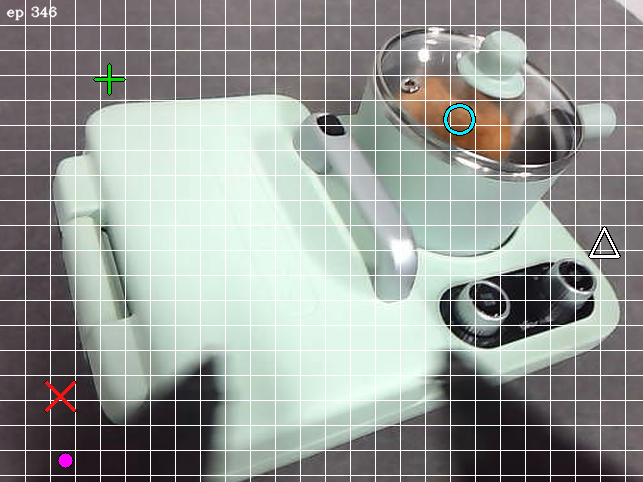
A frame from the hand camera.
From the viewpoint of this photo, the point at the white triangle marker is 57 centimetres away.
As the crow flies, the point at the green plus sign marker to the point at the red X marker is 32 centimetres.
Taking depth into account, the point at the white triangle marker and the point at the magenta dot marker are 50 centimetres apart.
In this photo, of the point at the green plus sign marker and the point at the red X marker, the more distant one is the point at the green plus sign marker.
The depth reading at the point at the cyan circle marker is 41 centimetres.
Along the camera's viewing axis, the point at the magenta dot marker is 34 centimetres out.
